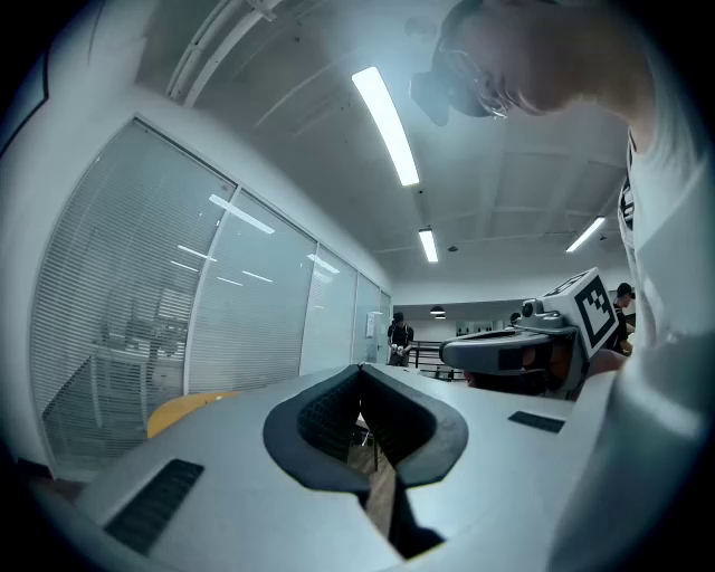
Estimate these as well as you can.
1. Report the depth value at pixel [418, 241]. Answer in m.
4.117 m
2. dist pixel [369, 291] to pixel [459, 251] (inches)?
114.8 in
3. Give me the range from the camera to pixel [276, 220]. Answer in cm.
166.2 cm
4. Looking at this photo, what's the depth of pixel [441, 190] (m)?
2.692 m
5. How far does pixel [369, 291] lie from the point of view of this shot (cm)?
356.4 cm
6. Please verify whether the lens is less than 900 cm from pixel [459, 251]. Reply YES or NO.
YES
